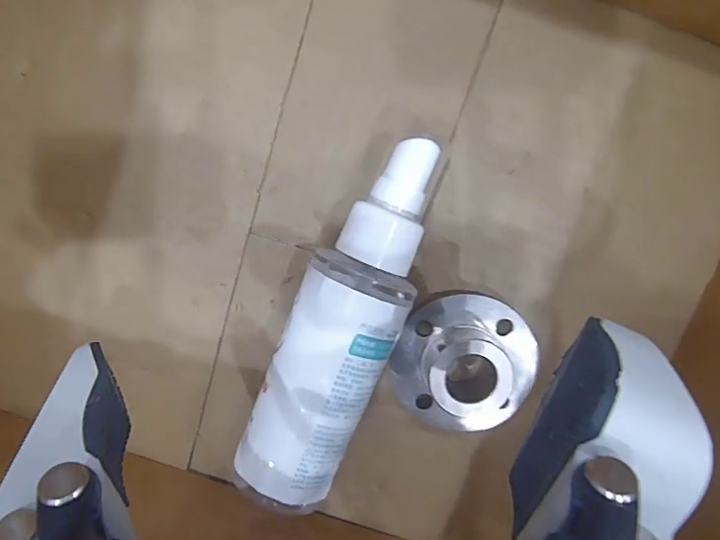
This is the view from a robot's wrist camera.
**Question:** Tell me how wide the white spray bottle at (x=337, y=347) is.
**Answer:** About 36 mm across.

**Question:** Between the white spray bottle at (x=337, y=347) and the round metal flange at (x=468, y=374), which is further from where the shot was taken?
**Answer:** The round metal flange is further.

